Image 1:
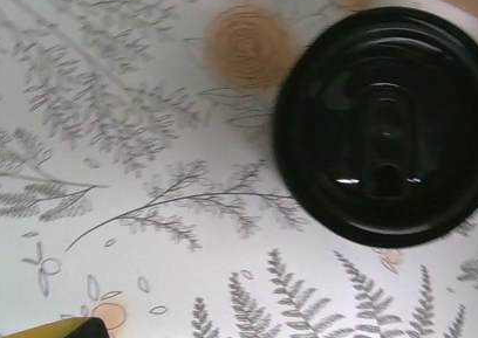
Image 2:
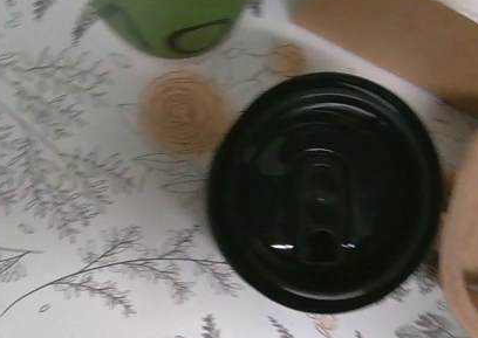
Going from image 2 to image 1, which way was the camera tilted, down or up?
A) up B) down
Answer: B)
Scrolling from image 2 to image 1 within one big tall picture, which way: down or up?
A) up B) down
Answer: B)
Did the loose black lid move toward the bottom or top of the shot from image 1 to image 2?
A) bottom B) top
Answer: A)
